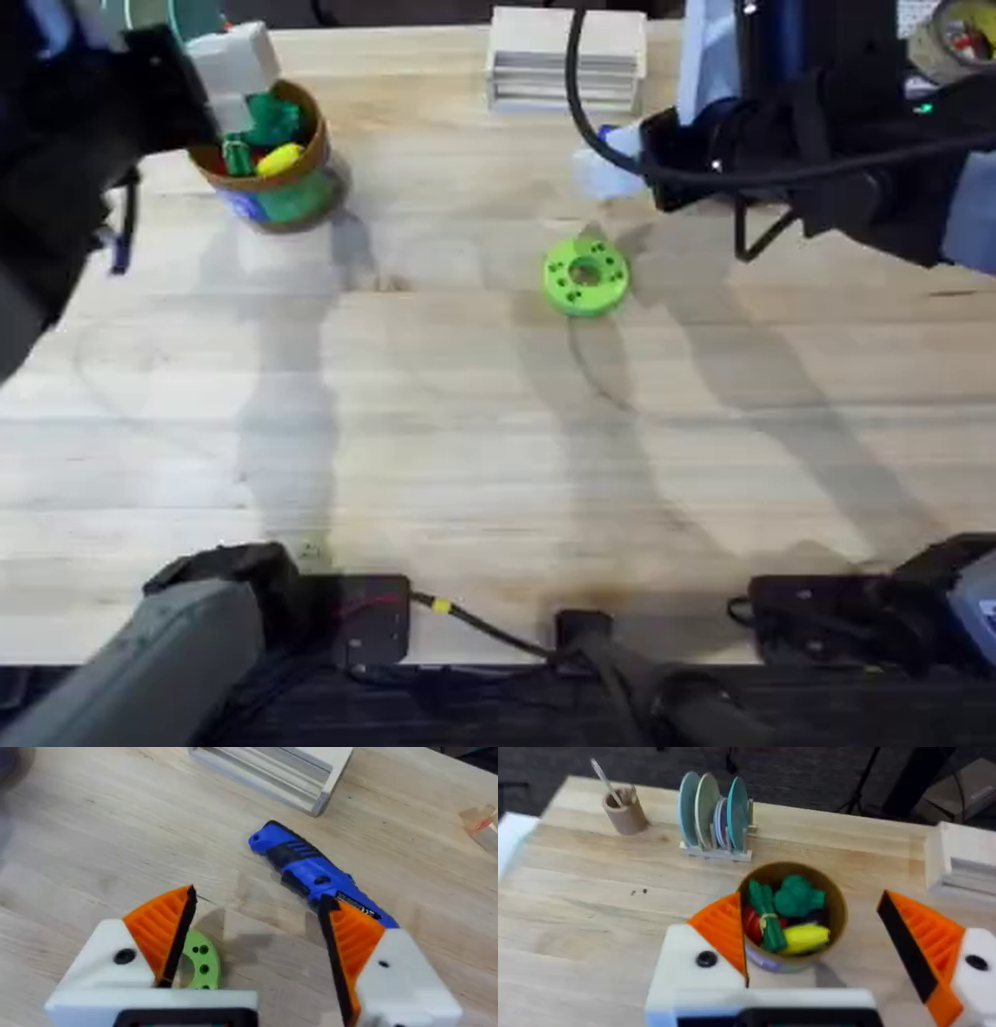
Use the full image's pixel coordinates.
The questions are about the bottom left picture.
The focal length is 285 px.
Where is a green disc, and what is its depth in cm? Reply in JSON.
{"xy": [197, 964], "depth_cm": 28.2}
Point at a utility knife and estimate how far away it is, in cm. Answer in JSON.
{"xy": [312, 870], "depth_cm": 29.7}
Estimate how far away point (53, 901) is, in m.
0.306
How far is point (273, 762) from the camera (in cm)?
34.0
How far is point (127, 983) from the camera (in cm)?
12.9
